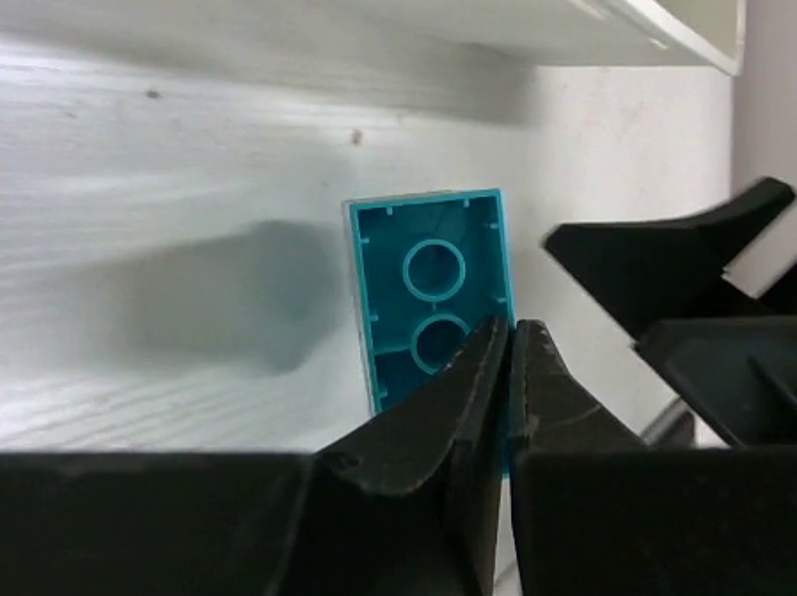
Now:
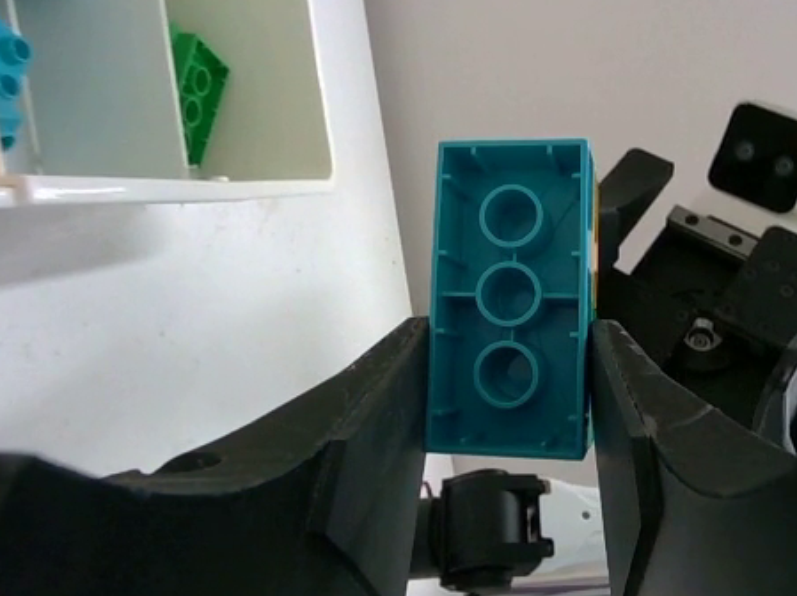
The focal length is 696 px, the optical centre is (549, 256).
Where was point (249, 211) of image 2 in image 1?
[614, 115]
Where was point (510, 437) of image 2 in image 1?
moved
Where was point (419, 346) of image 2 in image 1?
on the gripper
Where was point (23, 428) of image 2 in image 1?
hidden
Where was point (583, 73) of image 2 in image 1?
out of view
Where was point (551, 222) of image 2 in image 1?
moved
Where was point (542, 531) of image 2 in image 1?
out of view
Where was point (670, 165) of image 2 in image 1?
moved
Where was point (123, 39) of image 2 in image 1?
out of view
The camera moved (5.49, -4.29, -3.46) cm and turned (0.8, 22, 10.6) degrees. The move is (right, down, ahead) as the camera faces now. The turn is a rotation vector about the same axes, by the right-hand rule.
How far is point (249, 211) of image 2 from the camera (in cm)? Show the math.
In image 1: (614, 115)
Lens distortion: small
With the camera's turn undone = (614, 115) rotated by (-0.8, -22, -10.6) degrees = (314, 135)
Disparity in y = 135 - 211 = -76 px
Pixels from centre = 135 - 256 = -121 px
Depth = (focal length * move down - pixels from centre * move ahead) / disparity = (696 * (-4.29) - (-121) * (-3.46)) / (-76) = (-2985.84 - 418.66) / (-76) = -3404.5 / (-76) = 44.8 cm
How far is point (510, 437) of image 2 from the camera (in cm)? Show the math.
In image 1: it moved, so can't triangulate
Estimated depth ~ 14.1 cm
